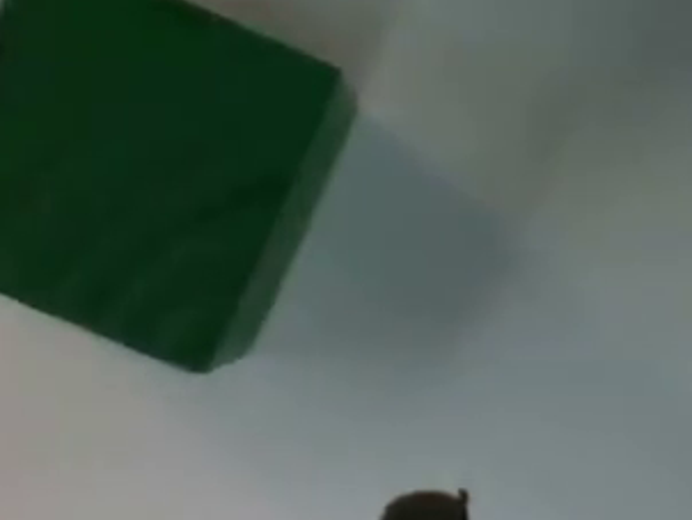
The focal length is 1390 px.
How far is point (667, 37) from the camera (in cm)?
26.0
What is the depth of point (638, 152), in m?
0.259
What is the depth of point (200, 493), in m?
0.250
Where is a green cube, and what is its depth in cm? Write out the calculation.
Location: (122, 177)
Edge pixels: (61, 317), (198, 7)
Size in pixels = √((198 - 61)² + (317 - 7)²) = 339 px
Actual size ≈ 4.9 cm
Distance = focal length × actual size / size in pixels = 1390 × 4.9 / 339 = 20.1 cm
